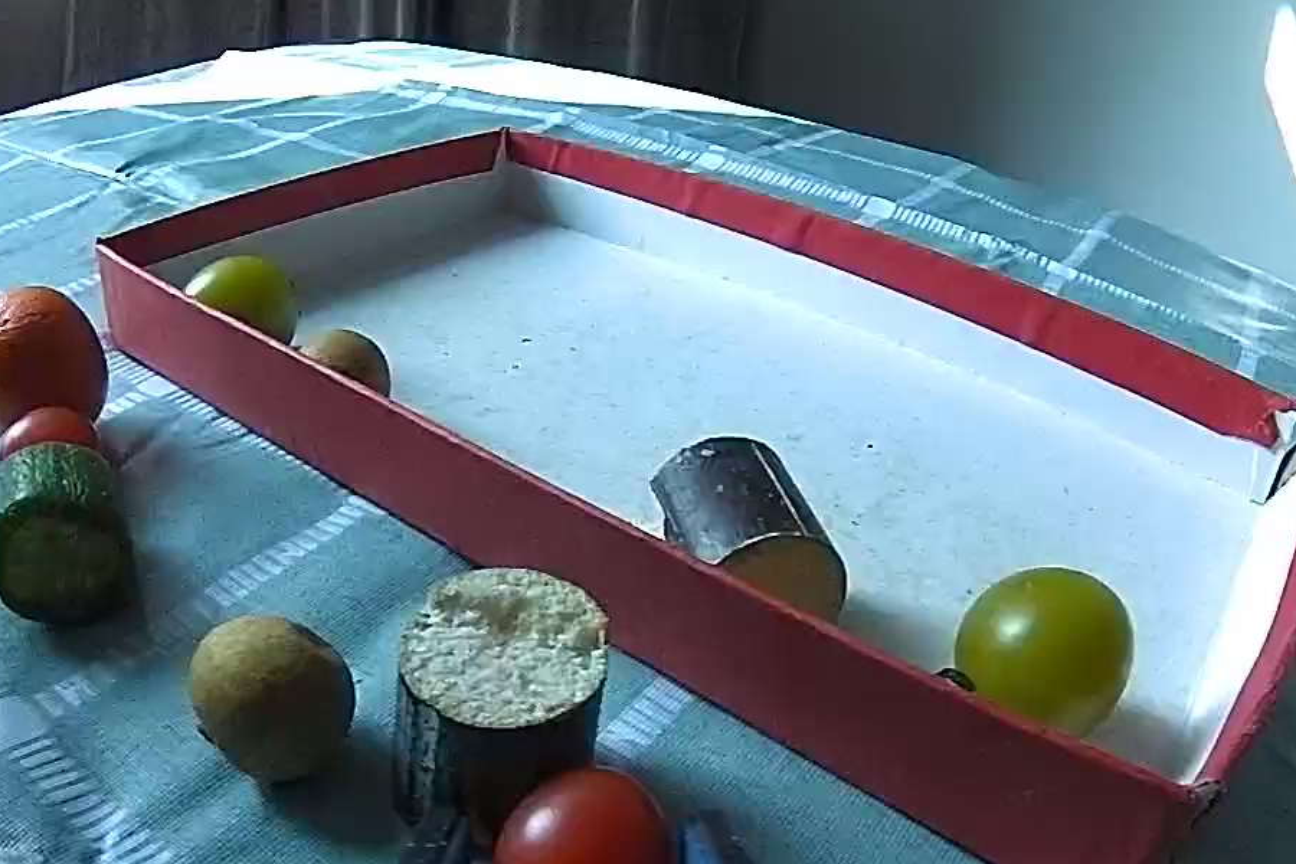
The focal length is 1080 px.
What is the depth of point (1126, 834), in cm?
15.0
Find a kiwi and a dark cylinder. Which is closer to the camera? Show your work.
Kiwi: at (272, 697), depth: about 16.8 cm
Dark cylinder: at (752, 522), depth: about 19.5 cm
Compare the depths: 16.8 < 19.5
Answer: kiwi
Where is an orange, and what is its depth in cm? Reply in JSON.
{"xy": [35, 356], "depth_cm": 23.8}
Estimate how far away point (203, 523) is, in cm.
24.1
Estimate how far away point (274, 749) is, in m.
0.172
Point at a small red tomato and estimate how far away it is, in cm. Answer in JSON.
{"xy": [49, 428], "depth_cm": 23.0}
